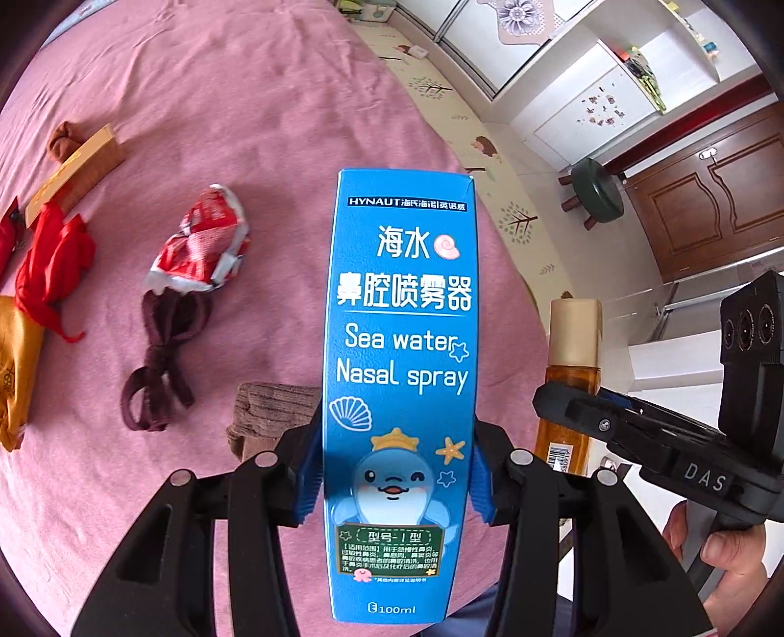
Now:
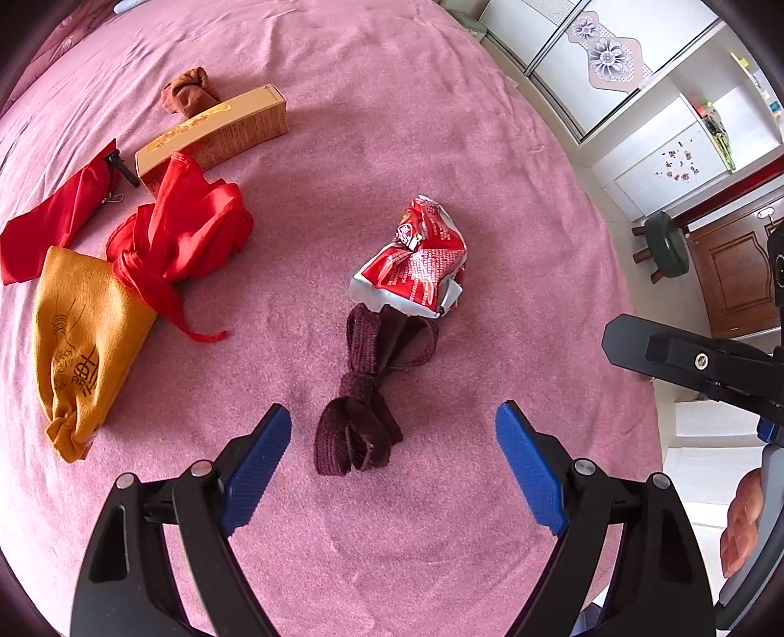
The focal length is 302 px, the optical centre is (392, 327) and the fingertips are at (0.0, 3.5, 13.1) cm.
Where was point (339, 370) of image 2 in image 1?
[147, 346]
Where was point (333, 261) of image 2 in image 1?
[146, 260]
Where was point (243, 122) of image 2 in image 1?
[87, 165]
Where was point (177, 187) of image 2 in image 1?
[42, 233]
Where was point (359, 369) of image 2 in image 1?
[152, 343]
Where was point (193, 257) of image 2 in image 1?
[52, 283]
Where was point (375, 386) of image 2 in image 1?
[167, 356]
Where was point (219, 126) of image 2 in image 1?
[71, 174]
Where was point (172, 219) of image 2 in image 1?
[41, 258]
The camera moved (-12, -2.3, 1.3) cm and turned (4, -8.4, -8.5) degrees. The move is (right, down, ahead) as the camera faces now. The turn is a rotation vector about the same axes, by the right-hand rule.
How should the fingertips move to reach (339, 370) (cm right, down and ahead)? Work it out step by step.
Same point in image 1: (147, 346)
Lens distortion: too large to triangulate
Depth ≈ 17.8 cm
Right of the camera = (x − centre x) × depth ÷ focal length = (339 − 392) × 17.8 ÷ 302 = -3.1 cm
Down from the camera = (y − centre y) × depth ÷ focal length = (370 − 327) × 17.8 ÷ 302 = 2.5 cm
Offset = (right, down, depth) − fingertips = (-3.1, 2.5, 17.8) − (0.0, 3.5, 13.1) = (-3.1, -1.0, 4.7) cm
If I closed now, would that point be between the fingertips? no
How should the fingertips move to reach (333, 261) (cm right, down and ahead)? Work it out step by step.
Same point in image 1: (146, 260)
Lens distortion: too large to triangulate
Depth ≈ 19.2 cm
Right of the camera ≈ -3.9 cm
Down from the camera ≈ -4.3 cm
Offset = (right, down, depth) − fingertips = (-3.9, -4.3, 19.2) − (0.0, 3.5, 13.1) = (-3.9, -7.8, 6.1) cm
If I closed now, would that point be between the fingertips? no
